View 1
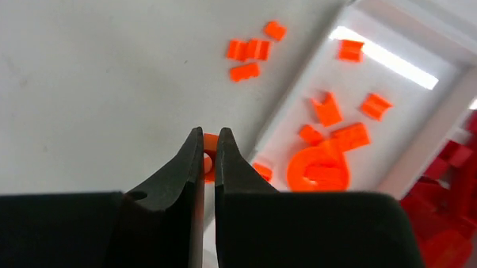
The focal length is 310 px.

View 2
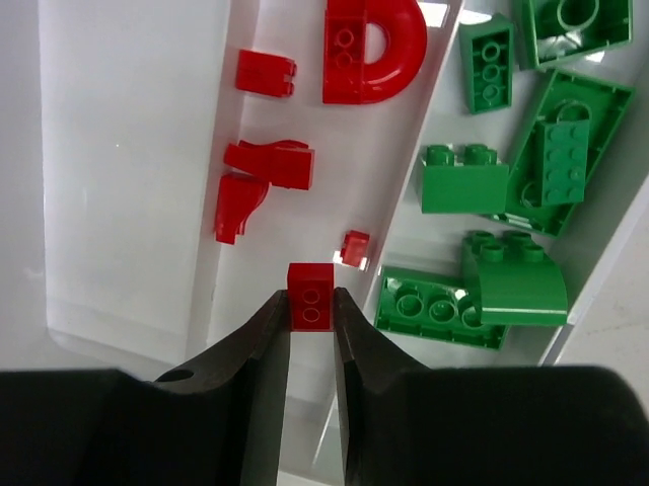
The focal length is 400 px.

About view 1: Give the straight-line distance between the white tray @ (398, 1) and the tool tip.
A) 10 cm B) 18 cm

B

